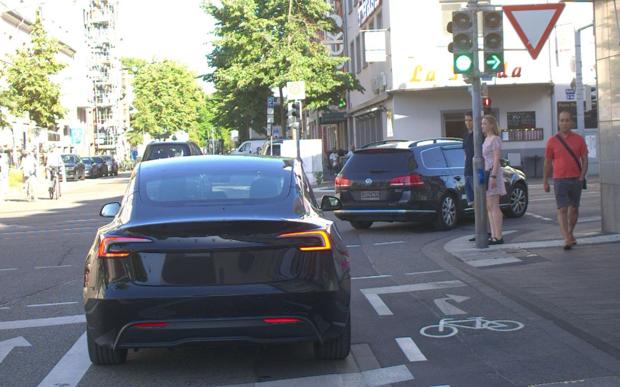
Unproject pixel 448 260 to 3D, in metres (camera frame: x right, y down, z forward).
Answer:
(1.73, 0.83, 16.47)

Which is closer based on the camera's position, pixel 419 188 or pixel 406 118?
pixel 419 188

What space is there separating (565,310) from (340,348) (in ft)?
9.91

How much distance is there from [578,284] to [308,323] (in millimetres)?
5176

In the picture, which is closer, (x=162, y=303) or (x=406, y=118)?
(x=162, y=303)

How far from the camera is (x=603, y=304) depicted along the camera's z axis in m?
11.1

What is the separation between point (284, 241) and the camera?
8404 mm

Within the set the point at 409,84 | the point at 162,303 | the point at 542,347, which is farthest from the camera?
the point at 409,84

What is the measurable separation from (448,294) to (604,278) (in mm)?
1608

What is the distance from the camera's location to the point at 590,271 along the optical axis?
13.9 m

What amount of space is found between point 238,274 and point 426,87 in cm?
3701

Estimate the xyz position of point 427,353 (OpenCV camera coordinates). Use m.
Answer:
(0.85, 1.15, 9.53)

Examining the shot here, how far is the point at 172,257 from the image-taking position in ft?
27.1

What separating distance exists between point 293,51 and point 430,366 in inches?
1619

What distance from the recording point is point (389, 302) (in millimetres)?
12285

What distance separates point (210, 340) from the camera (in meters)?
8.14

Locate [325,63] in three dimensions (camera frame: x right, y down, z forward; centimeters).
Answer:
(60, -482, 4915)

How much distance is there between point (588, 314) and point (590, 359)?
5.86 ft

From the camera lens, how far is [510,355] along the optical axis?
9.23m

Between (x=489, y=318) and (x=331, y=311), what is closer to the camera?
(x=331, y=311)

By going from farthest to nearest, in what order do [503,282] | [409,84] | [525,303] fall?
[409,84] > [503,282] > [525,303]

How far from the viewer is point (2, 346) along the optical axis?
1051cm

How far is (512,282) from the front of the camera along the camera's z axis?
13198 millimetres
